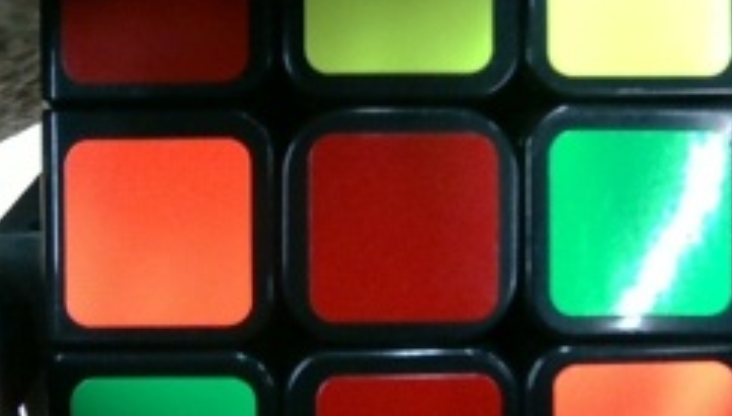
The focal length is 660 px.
- Range to the spot at <472, 135> in cm? Digits only.
= 7.0
- Taking depth into account, what's the distance between the spot at <687, 110> and the puzzle cube @ <396, 223> in cm? Digits only.
= 3.3
- How far does the camera sit from the puzzle cube @ <396, 223> in cm? Digits only.
= 7.0
- Let me know the depth of the spot at <320, 259>. (in cm) Digits only.
= 7.0
- please estimate depth for the spot at <405, 104>
(in cm) Digits only.
= 7.1
- Estimate how far from the lens the spot at <687, 110> is. (in cm) Digits only.
= 7.3
